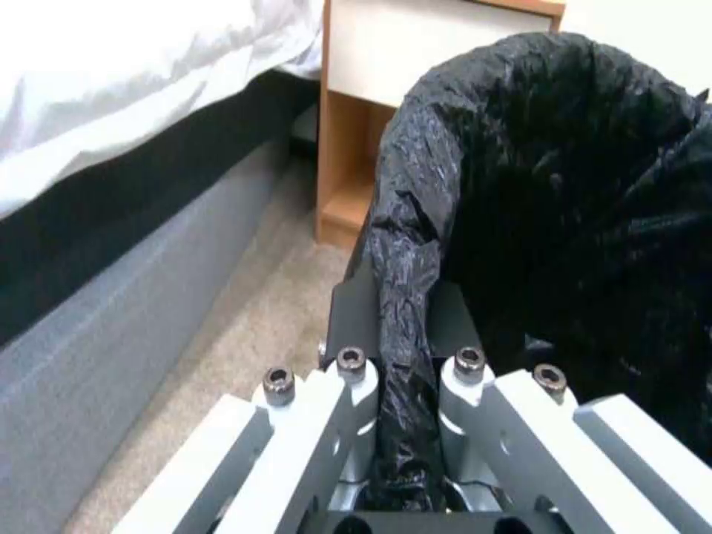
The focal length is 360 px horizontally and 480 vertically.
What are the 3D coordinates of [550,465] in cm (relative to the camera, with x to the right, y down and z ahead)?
(3.5, 2.7, 6.6)

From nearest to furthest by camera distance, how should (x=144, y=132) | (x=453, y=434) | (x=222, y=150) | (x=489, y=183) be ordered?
(x=453, y=434) < (x=489, y=183) < (x=144, y=132) < (x=222, y=150)

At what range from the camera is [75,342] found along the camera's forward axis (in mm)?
411

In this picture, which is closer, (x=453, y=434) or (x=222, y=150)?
(x=453, y=434)

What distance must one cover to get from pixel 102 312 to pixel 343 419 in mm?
470

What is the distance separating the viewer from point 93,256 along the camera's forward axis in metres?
0.425

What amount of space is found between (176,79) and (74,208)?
0.149 meters

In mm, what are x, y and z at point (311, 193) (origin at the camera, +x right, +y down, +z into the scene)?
(-131, -162, 1037)

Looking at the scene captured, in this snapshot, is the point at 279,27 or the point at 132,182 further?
the point at 279,27

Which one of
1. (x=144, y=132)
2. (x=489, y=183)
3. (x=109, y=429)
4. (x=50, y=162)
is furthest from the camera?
(x=109, y=429)

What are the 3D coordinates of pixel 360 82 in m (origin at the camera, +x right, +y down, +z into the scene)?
(0.004, -0.267, 0.693)

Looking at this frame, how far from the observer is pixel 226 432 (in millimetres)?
78

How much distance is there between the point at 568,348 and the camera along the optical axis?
0.698 feet

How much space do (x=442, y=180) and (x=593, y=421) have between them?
72mm

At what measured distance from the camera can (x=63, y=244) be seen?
0.381m

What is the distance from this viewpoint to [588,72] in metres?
0.159

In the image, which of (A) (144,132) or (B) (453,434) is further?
(A) (144,132)

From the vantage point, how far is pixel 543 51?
15.2 centimetres

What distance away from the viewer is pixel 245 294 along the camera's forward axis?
74.1cm

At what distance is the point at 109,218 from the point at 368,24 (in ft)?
1.550

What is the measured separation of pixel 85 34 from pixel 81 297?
0.228 metres

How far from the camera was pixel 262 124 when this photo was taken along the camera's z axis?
2.342ft

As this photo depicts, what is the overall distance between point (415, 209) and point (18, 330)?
0.440 meters
